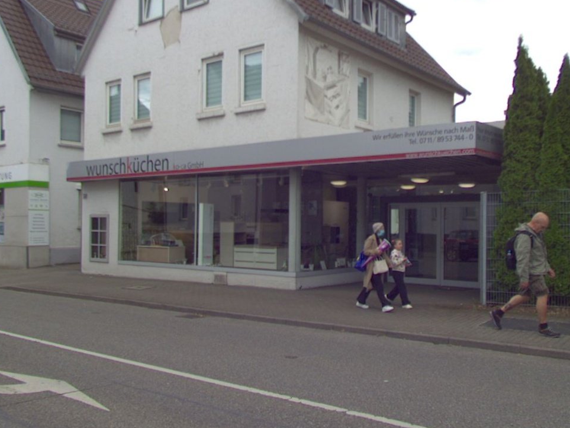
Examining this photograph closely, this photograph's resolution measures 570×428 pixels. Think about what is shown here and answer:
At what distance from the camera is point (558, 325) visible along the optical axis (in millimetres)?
8167

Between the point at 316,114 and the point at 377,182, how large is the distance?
6.62 m

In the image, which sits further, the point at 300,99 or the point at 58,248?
the point at 58,248

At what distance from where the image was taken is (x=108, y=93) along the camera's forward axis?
19088 mm

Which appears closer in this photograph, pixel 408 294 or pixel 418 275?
pixel 408 294

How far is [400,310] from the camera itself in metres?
10.5

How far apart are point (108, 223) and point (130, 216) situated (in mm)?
738

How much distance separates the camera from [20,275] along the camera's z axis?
1843 centimetres

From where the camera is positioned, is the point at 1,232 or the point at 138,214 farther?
the point at 1,232

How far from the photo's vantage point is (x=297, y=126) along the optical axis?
14.0m

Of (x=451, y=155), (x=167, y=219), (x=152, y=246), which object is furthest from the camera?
(x=167, y=219)

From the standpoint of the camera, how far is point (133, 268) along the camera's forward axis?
1782 cm

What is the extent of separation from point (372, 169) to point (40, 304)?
8.31m

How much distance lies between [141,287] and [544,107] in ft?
32.5

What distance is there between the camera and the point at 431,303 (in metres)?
11.3

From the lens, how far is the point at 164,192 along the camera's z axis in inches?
779

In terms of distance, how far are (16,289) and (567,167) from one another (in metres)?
13.4

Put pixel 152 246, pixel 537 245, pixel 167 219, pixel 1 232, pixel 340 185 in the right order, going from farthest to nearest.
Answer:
pixel 1 232, pixel 340 185, pixel 167 219, pixel 152 246, pixel 537 245

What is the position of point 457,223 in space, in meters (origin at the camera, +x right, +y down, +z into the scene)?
(5.14, 0.29, 17.44)

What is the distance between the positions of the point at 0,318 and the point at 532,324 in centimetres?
860

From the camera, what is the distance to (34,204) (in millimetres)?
22118

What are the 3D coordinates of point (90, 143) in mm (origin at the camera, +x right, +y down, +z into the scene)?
(-6376, -2235, 19527)

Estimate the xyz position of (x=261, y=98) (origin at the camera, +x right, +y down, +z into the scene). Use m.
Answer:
(-0.59, -2.80, 14.86)
